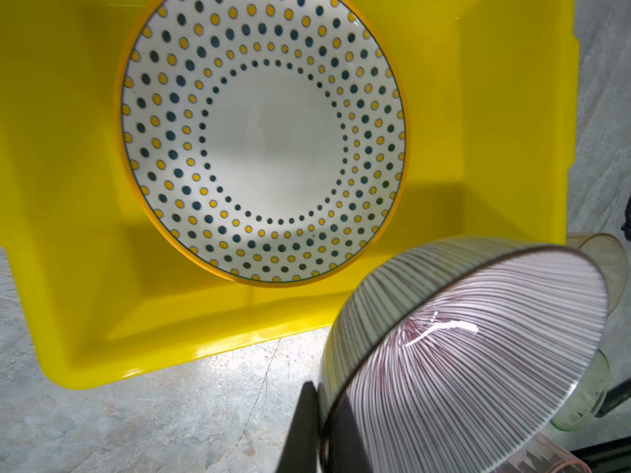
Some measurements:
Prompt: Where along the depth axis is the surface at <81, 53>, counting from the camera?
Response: Roughly 198mm.

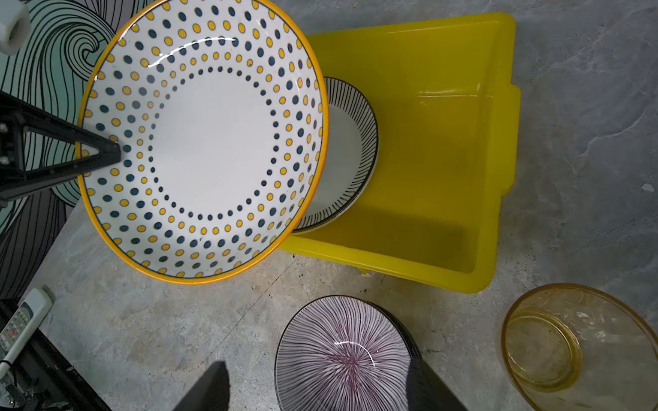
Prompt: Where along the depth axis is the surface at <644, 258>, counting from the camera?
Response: Roughly 265mm.

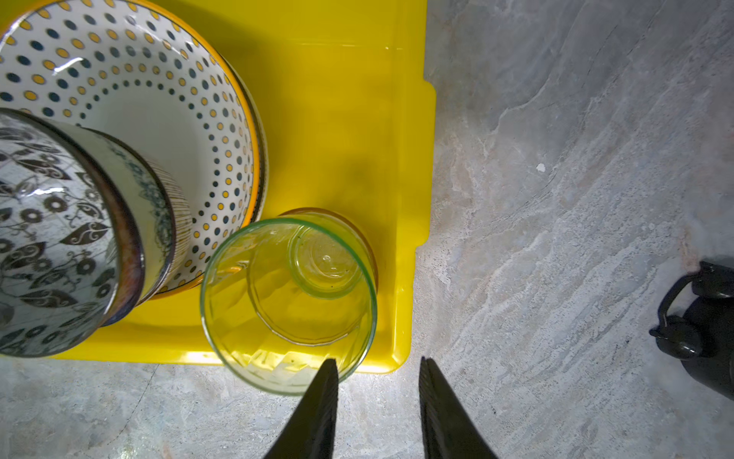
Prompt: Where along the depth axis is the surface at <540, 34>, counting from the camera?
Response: Roughly 234mm.

